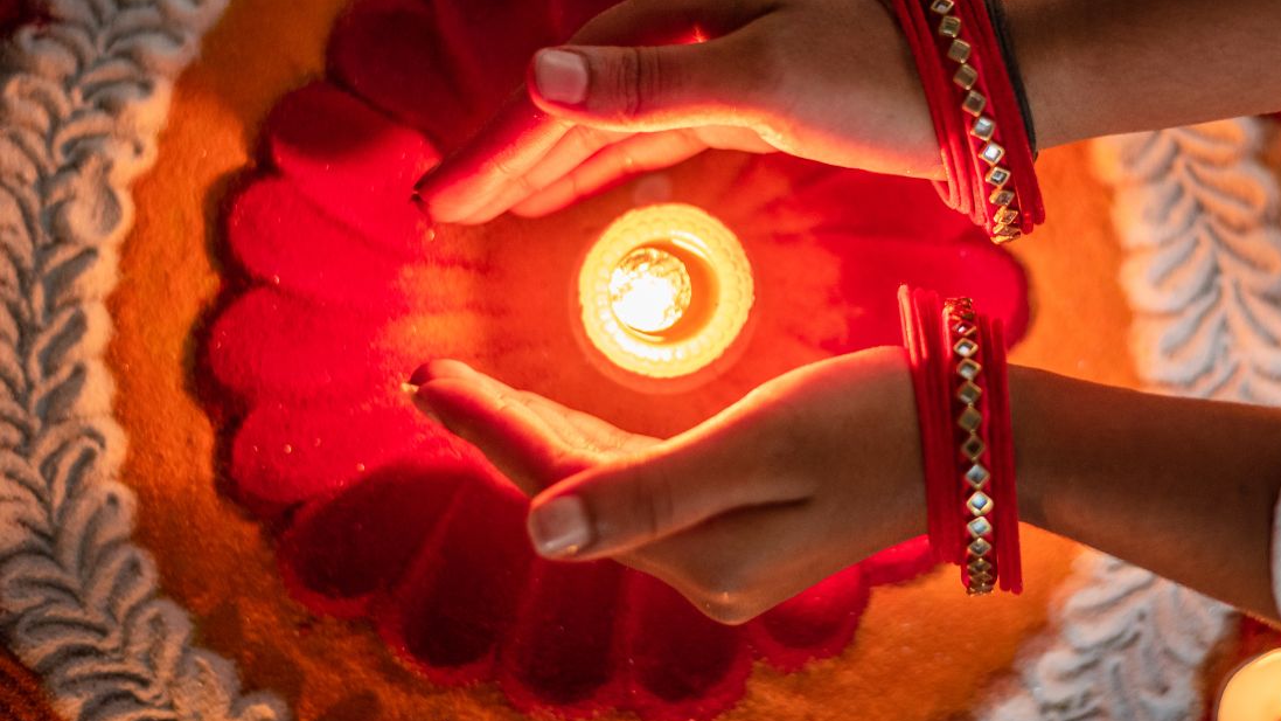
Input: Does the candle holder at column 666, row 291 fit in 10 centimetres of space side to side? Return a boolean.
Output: True
